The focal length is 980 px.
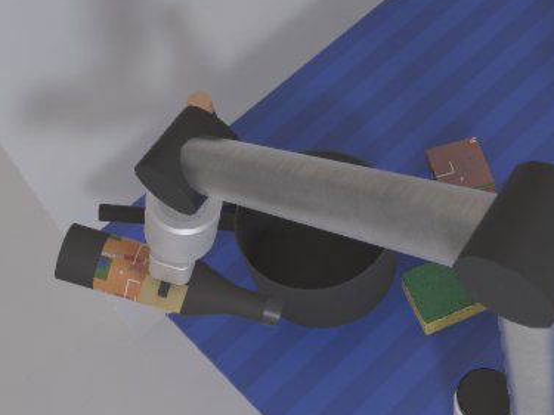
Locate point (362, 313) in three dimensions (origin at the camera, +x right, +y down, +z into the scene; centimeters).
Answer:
(10.9, 13.4, 124.0)

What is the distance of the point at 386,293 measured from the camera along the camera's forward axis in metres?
1.253

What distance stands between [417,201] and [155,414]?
4.798 feet

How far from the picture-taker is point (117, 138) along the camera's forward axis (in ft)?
5.114

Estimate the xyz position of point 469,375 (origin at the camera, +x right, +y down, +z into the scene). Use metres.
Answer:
(0.207, 0.181, 1.052)

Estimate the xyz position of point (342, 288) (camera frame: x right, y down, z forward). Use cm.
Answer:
(7.7, 9.5, 115.2)

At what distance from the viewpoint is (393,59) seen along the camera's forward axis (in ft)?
4.745

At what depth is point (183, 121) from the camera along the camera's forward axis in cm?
76.6

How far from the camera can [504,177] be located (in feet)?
4.323

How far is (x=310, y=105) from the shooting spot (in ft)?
4.679

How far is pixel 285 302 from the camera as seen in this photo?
1197 millimetres

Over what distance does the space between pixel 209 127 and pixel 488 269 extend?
33.3cm

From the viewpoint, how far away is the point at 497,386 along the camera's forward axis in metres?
1.041

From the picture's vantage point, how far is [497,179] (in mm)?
1318
